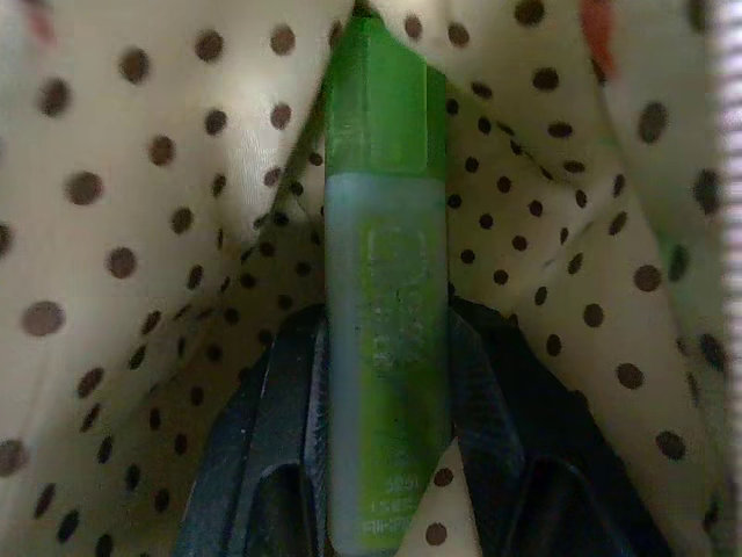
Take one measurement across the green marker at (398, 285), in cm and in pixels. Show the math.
Actual span ≈ 2.2 cm
Endpoints: (327, 287), (446, 285)
Span in pixels = sqrt((446 - 327)^2 + (287 - 285)^2) = 119 px
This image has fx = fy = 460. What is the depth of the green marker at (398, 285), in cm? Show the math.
Distance = focal length * actual span / span in pixels = 460 * 2.2 / 119 = 8.5 cm
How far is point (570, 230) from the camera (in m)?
0.09
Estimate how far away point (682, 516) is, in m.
0.06
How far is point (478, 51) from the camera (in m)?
0.07
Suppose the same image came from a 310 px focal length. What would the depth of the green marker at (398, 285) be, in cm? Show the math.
Distance = focal length * actual span / span in pixels = 310 * 2.2 / 119 = 5.7 cm
